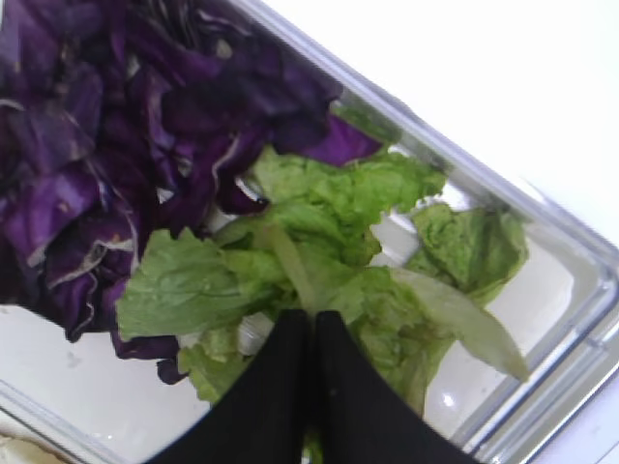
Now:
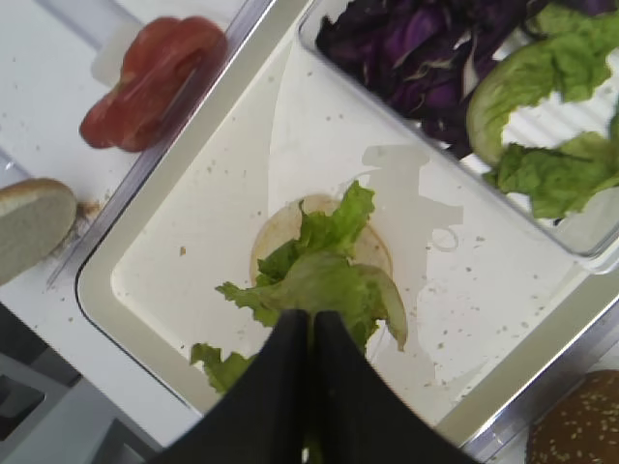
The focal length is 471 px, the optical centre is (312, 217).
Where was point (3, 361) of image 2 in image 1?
out of view
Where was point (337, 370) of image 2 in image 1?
on the gripper
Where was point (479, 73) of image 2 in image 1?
hidden
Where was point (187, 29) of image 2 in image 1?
out of view
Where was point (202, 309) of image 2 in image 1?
out of view
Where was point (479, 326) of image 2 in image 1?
out of view
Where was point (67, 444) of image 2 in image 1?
out of view
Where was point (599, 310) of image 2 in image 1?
out of view
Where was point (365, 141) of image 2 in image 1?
[47, 345]
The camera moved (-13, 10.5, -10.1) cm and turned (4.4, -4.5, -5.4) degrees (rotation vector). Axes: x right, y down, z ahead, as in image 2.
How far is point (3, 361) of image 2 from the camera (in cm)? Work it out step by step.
Match in image 1: out of view, so can't triangulate
Depth ~ 54.6 cm
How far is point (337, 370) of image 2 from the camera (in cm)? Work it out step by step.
Match in image 1: it moves with the camera, so can't triangulate
Depth ~ 8.7 cm
